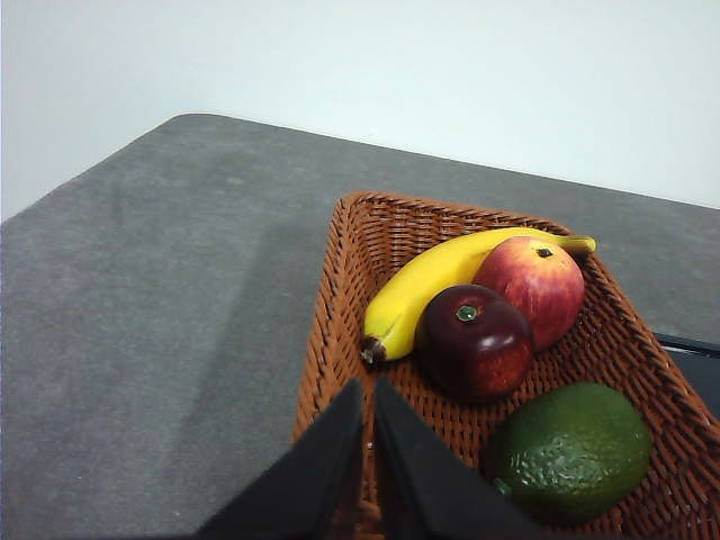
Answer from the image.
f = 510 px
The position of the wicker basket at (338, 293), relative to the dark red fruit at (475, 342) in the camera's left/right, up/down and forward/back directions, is 7.2 centimeters to the left, 2.5 centimeters up and 1.7 centimeters forward.
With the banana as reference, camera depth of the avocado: closer.
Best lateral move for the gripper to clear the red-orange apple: left.
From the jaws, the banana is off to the right as seen in the photo.
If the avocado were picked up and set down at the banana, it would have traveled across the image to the left.
